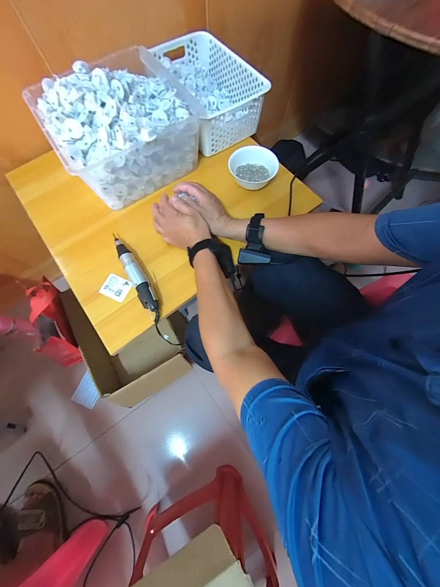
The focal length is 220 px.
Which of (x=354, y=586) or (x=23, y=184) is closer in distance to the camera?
(x=354, y=586)

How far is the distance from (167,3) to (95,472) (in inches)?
55.91

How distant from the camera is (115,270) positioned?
50.0cm

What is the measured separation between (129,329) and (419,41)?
2.465 feet

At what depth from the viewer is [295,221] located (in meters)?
0.42

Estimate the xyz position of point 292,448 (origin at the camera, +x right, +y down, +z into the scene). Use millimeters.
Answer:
(59, 126, 180)

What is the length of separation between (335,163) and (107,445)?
1552 mm

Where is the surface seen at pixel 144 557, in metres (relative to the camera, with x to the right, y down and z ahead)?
(-0.188, 0.654, 0.549)

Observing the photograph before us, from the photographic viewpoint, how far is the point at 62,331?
0.67m

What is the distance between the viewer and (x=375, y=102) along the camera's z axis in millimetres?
1116

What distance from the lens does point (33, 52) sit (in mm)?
482

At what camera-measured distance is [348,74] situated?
101.6 centimetres

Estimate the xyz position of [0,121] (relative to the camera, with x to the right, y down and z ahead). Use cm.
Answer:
(-52.0, -40.7, 52.6)

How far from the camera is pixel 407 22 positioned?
1.293ft

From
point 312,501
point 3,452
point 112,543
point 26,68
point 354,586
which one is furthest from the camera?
point 3,452

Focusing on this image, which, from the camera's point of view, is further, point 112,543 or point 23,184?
point 112,543

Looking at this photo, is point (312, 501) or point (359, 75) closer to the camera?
point (312, 501)

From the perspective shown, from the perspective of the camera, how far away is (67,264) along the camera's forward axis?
0.50 m

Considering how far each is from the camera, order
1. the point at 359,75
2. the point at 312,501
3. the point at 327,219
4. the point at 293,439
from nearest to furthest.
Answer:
1. the point at 312,501
2. the point at 293,439
3. the point at 327,219
4. the point at 359,75

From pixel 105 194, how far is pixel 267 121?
3.161 ft

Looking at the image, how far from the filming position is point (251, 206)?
554mm

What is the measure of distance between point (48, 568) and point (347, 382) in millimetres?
873

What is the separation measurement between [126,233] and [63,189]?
8.74 inches
